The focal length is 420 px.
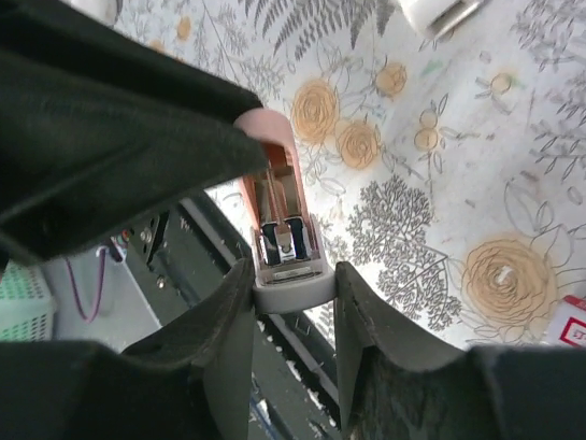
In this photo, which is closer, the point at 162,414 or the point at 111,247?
the point at 162,414

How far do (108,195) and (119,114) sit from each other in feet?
0.11

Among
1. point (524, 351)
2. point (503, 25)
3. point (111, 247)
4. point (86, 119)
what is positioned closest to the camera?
point (524, 351)

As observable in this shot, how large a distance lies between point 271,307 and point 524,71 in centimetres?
14.7

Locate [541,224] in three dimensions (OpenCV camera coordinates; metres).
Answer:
(0.106, 0.002, 0.176)

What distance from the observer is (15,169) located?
12.3 cm

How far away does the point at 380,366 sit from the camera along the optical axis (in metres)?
0.06

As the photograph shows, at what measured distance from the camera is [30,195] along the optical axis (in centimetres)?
12.5

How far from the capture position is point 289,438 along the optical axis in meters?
0.30

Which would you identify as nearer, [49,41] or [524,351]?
[524,351]

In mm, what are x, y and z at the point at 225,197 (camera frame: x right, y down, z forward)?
(-54, -18, 338)

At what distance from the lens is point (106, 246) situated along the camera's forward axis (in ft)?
1.72

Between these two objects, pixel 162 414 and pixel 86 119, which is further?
pixel 86 119

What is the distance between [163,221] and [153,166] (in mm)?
292

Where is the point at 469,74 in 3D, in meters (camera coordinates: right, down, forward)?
(0.082, -0.067, 0.193)

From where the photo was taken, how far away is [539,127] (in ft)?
0.57

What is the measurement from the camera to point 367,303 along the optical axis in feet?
0.33

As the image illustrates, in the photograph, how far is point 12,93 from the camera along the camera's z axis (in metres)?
0.10

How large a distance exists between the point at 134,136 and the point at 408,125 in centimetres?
14.6

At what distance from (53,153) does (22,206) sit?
0.064 ft

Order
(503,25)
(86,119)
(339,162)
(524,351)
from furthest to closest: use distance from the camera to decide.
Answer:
(339,162) > (503,25) > (86,119) > (524,351)

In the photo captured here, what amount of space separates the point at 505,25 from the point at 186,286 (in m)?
0.32

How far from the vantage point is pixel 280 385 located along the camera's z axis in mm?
308
